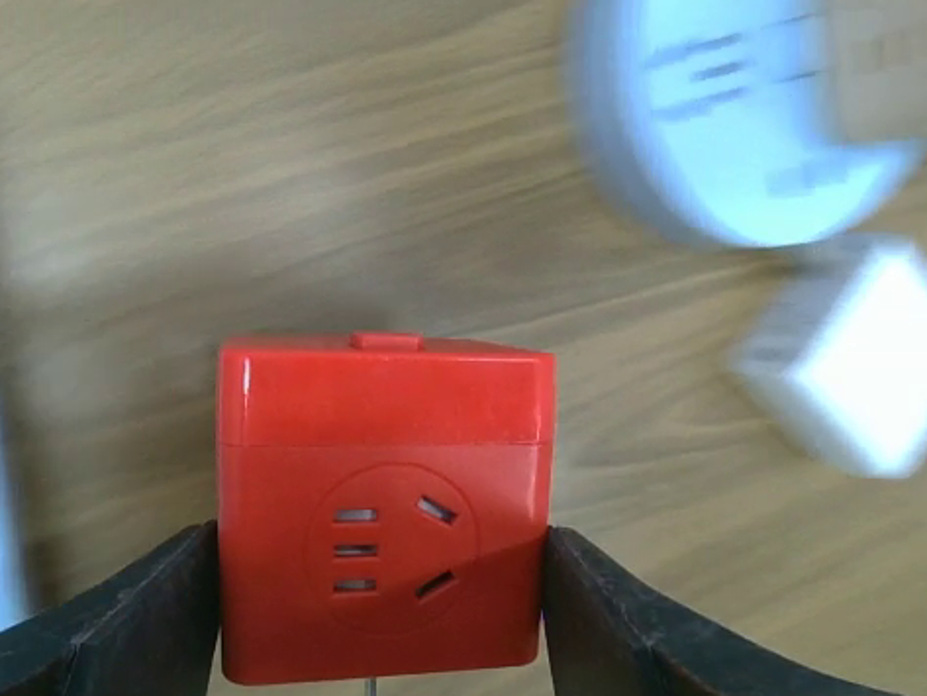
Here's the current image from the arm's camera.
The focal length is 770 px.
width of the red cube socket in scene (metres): 0.057
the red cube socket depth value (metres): 0.130
